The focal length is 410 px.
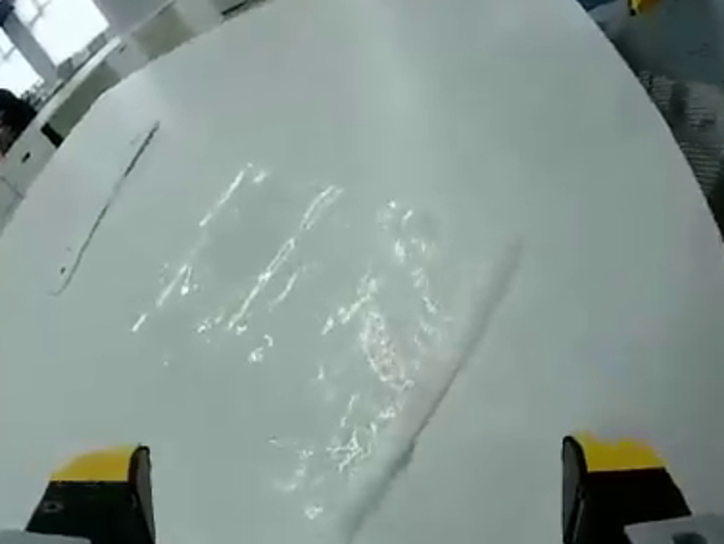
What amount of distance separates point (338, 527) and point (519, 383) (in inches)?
4.10

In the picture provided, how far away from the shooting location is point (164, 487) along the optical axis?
20.0 cm

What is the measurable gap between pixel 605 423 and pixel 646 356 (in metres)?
0.04

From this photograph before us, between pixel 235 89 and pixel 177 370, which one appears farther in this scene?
pixel 235 89

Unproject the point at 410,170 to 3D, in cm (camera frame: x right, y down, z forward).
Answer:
(3.2, -6.8, 26.7)

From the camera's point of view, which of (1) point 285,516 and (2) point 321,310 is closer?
(1) point 285,516

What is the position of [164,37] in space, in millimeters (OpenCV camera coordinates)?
(-1914, -2260, 3133)

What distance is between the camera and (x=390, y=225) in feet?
0.81

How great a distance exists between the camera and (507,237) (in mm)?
210

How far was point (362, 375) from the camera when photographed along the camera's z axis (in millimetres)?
199

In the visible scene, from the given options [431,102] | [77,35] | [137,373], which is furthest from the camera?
[77,35]

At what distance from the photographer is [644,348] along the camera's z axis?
15.0 cm

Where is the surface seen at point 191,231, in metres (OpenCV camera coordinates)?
(-0.147, -0.034, 0.328)

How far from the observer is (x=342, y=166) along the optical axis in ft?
0.97

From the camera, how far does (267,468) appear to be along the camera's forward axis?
18.8cm

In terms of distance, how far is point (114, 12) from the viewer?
296.1 cm

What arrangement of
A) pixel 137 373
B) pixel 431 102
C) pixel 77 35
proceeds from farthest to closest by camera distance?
pixel 77 35
pixel 431 102
pixel 137 373

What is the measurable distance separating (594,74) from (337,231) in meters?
0.24

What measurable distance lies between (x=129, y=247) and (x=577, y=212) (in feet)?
1.27

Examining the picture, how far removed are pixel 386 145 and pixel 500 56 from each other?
14.0 cm

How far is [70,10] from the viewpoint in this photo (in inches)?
122.62

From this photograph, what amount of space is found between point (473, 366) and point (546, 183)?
117 millimetres

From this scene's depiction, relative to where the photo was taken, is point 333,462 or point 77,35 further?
point 77,35
